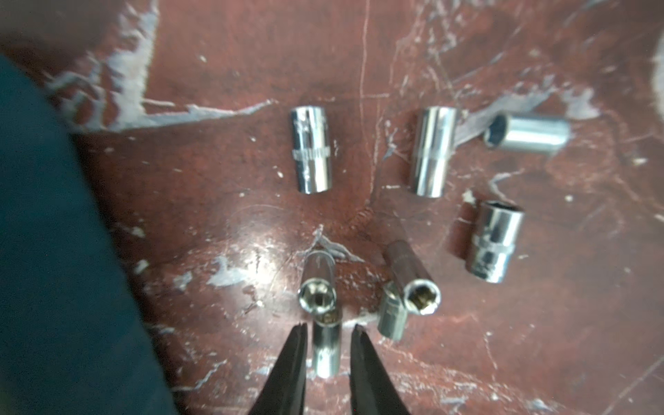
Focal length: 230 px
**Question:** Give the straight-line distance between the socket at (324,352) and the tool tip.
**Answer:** 0.007 m.

